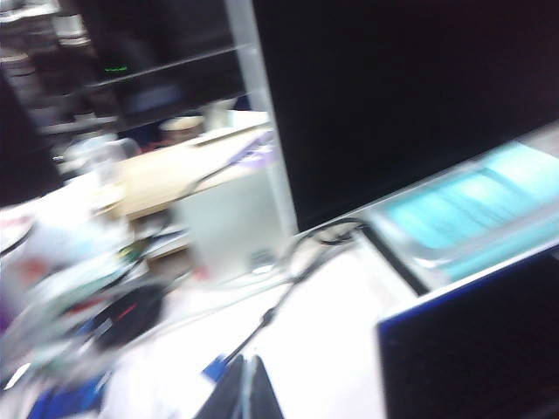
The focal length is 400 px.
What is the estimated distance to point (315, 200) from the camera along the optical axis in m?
0.369

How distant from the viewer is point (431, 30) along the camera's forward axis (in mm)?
324

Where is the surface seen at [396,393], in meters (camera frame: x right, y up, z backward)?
(0.078, -0.130, -0.283)

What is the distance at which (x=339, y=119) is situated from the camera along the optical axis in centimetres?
33.2

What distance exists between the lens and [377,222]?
0.505m

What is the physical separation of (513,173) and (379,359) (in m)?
0.395

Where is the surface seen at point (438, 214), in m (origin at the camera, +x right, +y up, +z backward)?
(0.189, -0.005, -0.495)

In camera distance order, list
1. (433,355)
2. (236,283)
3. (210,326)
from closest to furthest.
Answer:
(433,355) → (210,326) → (236,283)

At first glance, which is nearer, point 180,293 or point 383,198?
point 383,198

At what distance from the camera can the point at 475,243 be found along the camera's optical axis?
44.0cm

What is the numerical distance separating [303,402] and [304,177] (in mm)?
254

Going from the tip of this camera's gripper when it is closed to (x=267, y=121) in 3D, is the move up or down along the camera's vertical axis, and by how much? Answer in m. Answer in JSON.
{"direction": "up", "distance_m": 0.107}

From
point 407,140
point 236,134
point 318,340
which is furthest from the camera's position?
point 236,134

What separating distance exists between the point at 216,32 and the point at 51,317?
1.591 ft

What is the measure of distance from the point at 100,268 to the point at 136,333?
117 millimetres

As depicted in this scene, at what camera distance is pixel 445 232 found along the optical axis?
0.466 metres

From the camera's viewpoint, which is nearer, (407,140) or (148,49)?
(407,140)

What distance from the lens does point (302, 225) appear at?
38.1cm

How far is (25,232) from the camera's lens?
0.549 meters

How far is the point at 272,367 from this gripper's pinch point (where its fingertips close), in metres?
0.410

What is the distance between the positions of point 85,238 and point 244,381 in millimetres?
603

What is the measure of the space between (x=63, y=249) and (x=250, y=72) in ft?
1.518

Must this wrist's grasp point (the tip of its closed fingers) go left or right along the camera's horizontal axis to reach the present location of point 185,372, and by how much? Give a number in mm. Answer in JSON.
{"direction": "left", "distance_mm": 115}

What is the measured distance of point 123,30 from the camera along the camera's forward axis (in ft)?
1.943

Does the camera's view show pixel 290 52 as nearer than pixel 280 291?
Yes

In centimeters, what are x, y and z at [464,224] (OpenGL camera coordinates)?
(21.0, -1.7, -47.2)

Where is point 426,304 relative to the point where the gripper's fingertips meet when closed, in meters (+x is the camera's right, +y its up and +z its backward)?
(0.093, -0.019, -0.145)
